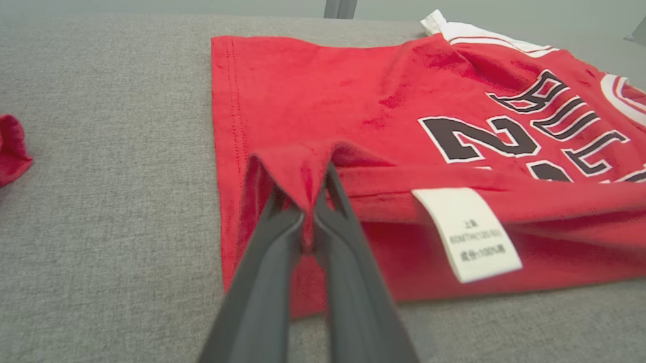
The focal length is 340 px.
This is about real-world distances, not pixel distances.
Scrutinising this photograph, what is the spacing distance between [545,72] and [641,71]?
0.264 meters

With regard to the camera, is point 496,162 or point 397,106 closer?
point 496,162

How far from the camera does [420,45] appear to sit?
28.1 centimetres

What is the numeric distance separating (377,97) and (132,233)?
0.184 metres

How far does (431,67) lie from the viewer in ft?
0.937

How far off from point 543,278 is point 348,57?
0.676ft

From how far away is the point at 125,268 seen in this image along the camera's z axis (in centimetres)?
14.3

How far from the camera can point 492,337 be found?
6.27 inches

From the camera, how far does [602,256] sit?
0.606 feet

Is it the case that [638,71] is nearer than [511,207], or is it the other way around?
[511,207]

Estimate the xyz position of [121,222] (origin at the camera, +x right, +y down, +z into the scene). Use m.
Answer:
(-0.098, 0.020, 0.156)

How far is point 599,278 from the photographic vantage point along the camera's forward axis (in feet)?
0.609

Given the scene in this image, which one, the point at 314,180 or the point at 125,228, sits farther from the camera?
the point at 125,228

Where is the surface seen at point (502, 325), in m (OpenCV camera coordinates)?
(0.082, 0.066, 0.164)

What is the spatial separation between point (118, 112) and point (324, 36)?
0.216 meters

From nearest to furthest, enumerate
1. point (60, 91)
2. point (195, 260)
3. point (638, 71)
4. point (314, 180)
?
point (314, 180) < point (195, 260) < point (60, 91) < point (638, 71)

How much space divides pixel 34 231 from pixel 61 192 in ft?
0.077

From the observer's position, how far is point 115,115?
200 millimetres

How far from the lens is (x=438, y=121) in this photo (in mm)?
244

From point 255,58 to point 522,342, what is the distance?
0.239 m

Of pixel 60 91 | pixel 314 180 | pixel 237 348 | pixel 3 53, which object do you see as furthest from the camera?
pixel 3 53

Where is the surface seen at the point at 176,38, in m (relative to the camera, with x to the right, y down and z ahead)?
(-0.133, -0.130, 0.282)

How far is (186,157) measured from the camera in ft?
0.614
